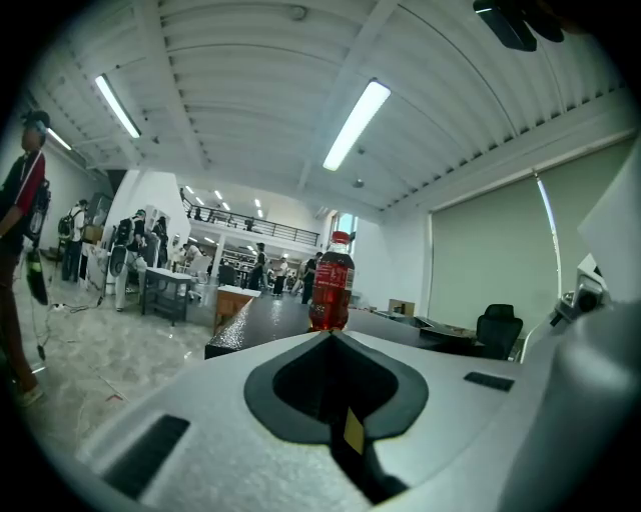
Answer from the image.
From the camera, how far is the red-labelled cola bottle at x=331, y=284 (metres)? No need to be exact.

It's roughly 0.2 meters from the lens.

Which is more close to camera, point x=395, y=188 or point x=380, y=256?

Point x=395, y=188 is nearer the lens.

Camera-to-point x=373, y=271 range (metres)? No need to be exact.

Somewhere near 3.2 meters.

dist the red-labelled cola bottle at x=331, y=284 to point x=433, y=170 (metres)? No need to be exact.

Estimated: 2.6 meters.

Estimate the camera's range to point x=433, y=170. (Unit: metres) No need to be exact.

Estimated at 1.8 meters.

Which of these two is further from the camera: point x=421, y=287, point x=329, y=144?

point x=421, y=287

